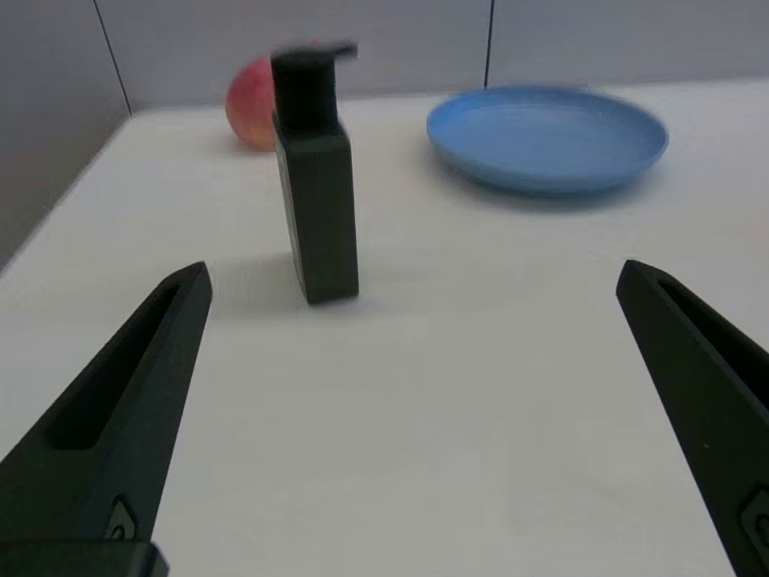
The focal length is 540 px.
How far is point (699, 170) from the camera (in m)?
0.45
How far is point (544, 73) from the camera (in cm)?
60.5
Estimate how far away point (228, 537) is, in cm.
21.9
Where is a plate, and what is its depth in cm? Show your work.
Pixel: (546, 140)
Endpoints: (429, 135), (665, 147)
Apparent size = sqrt((665 - 429)**2 + (147 - 135)**2) = 236 px
True size ~ 19.4 cm
Depth = focal length * true size / apparent size = 540 * 19.4 / 236 = 44.4 cm
